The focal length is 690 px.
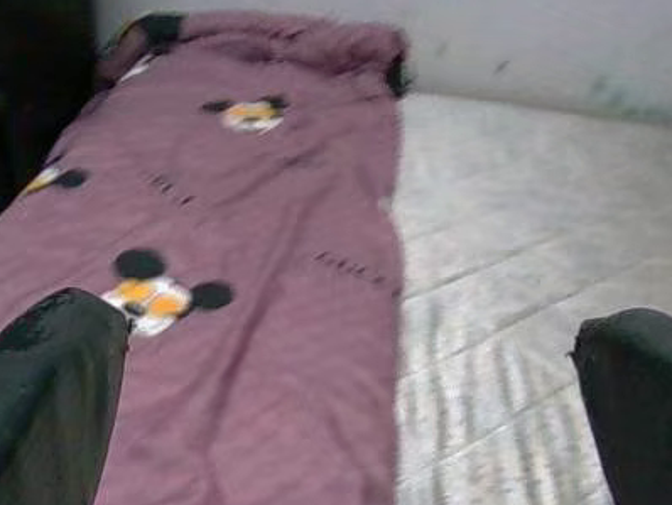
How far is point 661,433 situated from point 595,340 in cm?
2.0

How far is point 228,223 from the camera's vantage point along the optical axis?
0.834 meters

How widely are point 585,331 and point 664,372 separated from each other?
0.024m

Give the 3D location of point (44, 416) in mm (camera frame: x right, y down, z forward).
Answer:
(-29, 16, 66)

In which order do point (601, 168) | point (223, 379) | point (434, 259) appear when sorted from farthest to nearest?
point (601, 168), point (434, 259), point (223, 379)

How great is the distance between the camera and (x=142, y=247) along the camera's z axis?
775 mm

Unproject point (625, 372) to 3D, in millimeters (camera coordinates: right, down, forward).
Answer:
(37, 15, 90)

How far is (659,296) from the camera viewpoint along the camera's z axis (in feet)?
2.815

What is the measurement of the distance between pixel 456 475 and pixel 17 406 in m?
0.564

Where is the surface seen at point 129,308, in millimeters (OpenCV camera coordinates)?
(-209, 56, 683)

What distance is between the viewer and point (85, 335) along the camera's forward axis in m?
0.079

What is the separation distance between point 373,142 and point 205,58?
1.256 feet

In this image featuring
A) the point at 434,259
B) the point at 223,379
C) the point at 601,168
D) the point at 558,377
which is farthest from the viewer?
the point at 601,168

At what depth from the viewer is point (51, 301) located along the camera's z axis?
8.5 cm

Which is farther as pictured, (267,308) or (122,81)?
(122,81)

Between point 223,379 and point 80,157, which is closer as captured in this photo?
point 223,379

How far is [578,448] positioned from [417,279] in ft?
0.903

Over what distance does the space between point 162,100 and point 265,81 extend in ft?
0.621

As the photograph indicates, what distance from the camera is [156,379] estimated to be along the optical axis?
0.601m

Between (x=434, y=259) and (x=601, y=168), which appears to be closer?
(x=434, y=259)

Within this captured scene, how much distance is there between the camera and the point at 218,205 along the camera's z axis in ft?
2.853

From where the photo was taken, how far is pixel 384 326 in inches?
28.00

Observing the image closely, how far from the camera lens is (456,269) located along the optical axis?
2.802 ft
